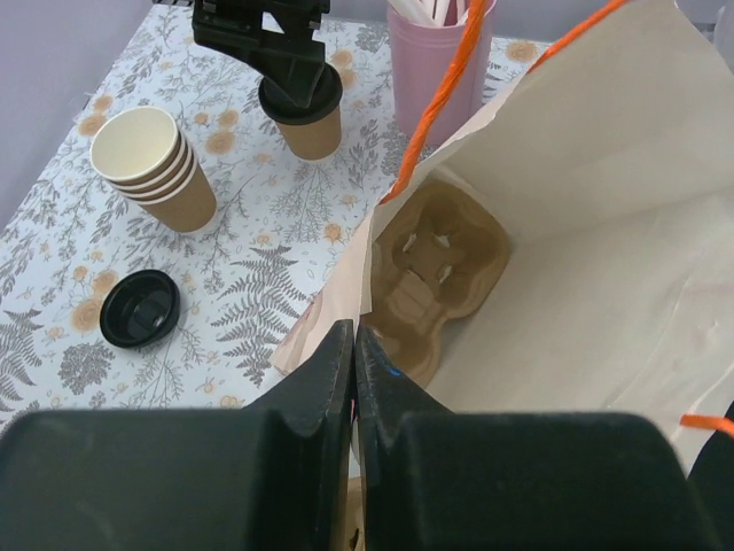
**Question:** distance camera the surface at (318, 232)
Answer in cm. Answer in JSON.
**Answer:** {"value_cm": 51.0}

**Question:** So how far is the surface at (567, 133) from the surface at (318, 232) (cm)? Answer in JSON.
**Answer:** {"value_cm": 30.2}

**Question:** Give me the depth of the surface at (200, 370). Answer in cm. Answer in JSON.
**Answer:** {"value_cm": 46.1}

